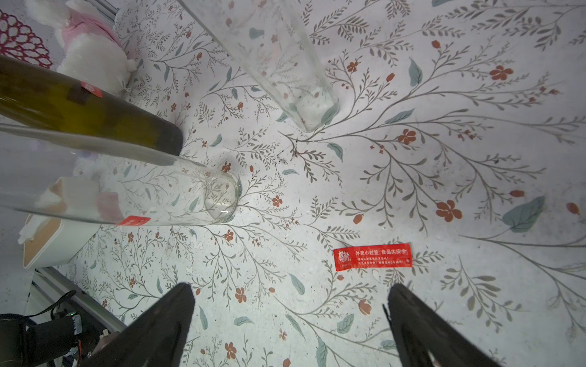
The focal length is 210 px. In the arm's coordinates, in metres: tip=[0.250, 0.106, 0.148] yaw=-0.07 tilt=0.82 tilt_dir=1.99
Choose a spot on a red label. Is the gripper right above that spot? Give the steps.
Red label: at (373, 257)
Where the gripper would land: (349, 261)
Error right in the image ~ 0.022 m
Error up in the image ~ 0.005 m
Image right, in the arm's axes = (cos(yaw), sin(yaw)) = (cos(-0.07), sin(-0.07)) = (0.998, -0.070)
Image up, in the arm's axes = (-sin(yaw), cos(yaw)) = (0.070, 0.998)
Move = error right * image right + error up * image up = 0.022 * (0.998, -0.070) + 0.005 * (0.070, 0.998) = (0.022, 0.003) m
Target = tip + move = (0.250, 0.106) + (0.022, 0.003) = (0.272, 0.109) m
Length of the move = sqrt(0.022**2 + 0.003**2) = 0.022 m
Lined up (within 0.02 m)? 0.022 >= 0.02, so no
